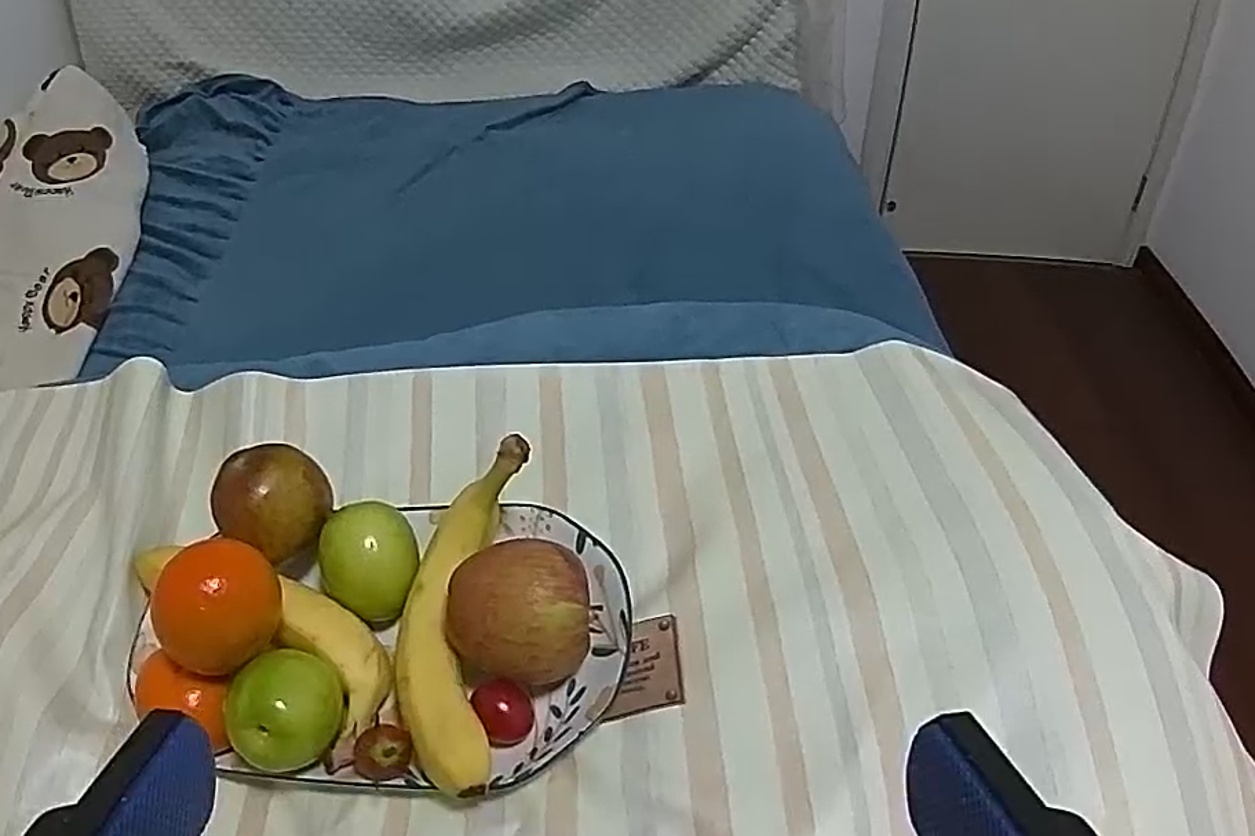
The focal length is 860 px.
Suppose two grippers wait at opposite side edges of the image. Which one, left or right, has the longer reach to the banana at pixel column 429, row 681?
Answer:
Right
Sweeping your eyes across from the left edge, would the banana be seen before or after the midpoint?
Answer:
Before
